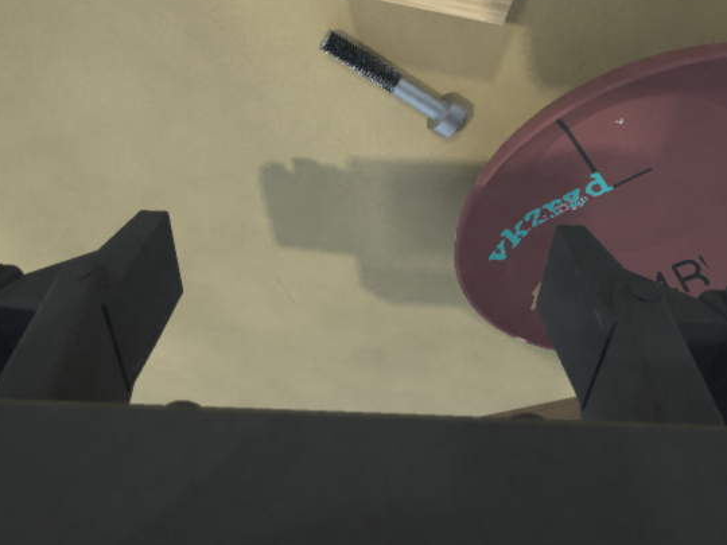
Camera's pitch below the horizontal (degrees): 40
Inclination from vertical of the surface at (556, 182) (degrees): 90
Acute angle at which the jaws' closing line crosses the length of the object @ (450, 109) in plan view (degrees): 32
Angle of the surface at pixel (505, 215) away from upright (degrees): 57
